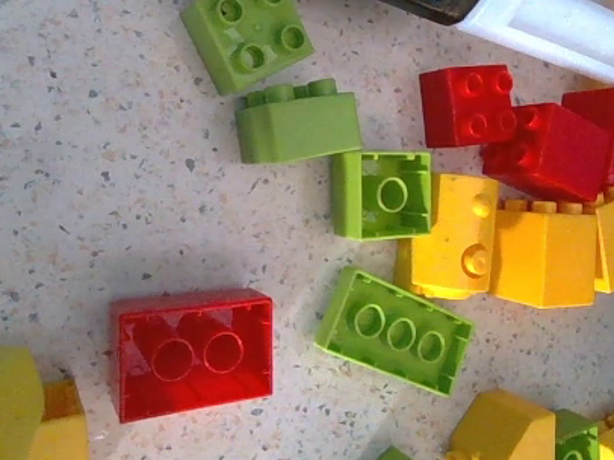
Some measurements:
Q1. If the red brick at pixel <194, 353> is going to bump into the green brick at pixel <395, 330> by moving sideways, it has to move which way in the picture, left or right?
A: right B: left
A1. A

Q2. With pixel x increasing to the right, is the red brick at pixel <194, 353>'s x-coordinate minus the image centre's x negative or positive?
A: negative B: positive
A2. A

